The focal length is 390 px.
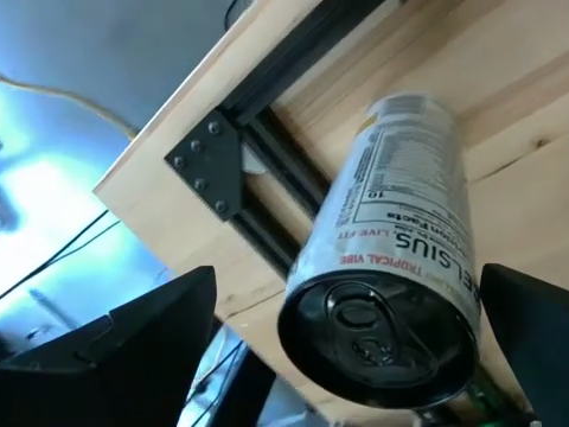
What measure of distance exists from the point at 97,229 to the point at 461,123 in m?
1.715

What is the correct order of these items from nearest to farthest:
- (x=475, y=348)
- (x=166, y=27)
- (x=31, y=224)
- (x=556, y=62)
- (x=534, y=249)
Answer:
(x=475, y=348) → (x=556, y=62) → (x=534, y=249) → (x=166, y=27) → (x=31, y=224)

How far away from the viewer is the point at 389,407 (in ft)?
0.345

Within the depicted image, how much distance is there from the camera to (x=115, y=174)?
1.036 ft

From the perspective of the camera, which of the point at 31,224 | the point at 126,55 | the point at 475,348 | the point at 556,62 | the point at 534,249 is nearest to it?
the point at 475,348

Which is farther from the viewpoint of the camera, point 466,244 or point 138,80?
point 138,80

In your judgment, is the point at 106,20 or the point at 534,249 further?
the point at 106,20

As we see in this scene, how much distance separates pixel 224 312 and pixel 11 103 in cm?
150.9

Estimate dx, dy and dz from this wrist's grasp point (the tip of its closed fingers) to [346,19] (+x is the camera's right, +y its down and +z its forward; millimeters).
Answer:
(11, -115, 79)

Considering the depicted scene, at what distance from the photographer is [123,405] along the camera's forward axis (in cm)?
6.7

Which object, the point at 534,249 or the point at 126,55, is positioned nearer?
the point at 534,249

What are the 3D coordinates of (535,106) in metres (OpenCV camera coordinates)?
(0.132, -0.057, 0.191)

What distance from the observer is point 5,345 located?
242.2cm

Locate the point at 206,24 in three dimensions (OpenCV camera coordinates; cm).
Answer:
(-20.6, -50.7, 105.1)

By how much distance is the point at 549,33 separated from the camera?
174 millimetres

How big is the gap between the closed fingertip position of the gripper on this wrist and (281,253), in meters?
0.170

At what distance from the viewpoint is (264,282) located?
1.062ft

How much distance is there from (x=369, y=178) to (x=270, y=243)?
0.158 metres

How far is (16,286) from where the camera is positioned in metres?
2.135

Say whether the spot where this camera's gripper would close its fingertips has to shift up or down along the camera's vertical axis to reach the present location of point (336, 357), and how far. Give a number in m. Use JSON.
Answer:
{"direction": "down", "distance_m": 0.019}

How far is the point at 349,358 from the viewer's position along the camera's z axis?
102 millimetres

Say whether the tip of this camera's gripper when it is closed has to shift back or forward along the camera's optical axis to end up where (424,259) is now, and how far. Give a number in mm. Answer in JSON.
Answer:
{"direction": "back", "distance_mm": 18}

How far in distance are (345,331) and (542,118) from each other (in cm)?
17.4

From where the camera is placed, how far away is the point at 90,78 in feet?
4.198

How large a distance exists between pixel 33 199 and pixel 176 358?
1939 millimetres

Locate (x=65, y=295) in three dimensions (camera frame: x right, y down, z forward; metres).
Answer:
(-1.115, 0.423, 2.048)

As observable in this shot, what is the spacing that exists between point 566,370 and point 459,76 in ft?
0.551
